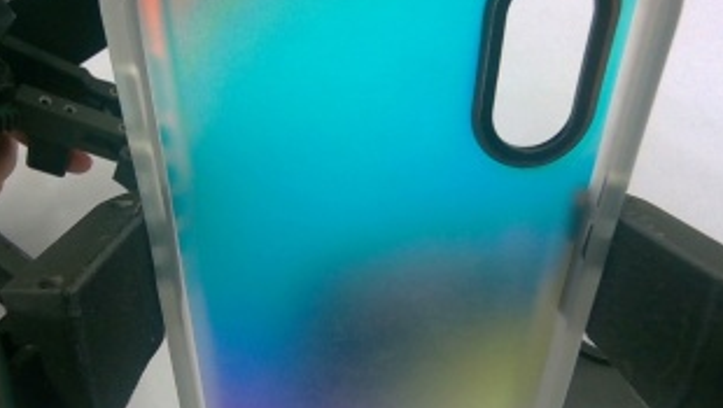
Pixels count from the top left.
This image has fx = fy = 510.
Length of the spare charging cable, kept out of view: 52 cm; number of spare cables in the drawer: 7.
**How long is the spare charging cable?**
The spare charging cable is 52 cm long.

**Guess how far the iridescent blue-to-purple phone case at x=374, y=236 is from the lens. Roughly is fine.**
89 millimeters.

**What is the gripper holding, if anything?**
A phone case

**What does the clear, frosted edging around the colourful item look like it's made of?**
It looks like translucent plastic.

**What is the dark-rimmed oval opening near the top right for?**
It's a camera cutout

